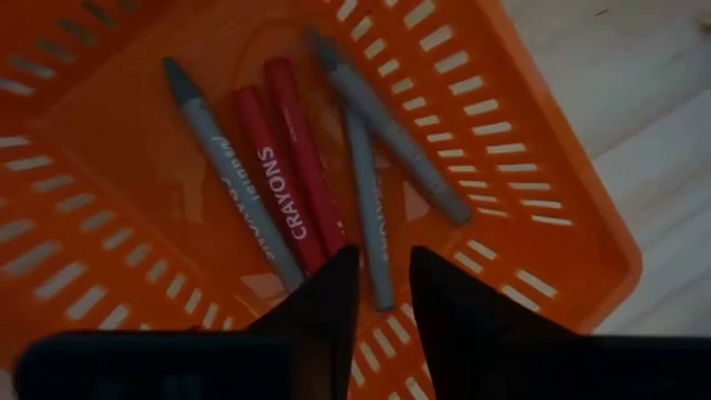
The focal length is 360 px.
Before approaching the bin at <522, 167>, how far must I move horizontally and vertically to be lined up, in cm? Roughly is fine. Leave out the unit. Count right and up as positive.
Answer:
3, 3
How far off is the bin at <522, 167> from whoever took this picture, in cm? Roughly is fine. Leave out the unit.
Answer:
10
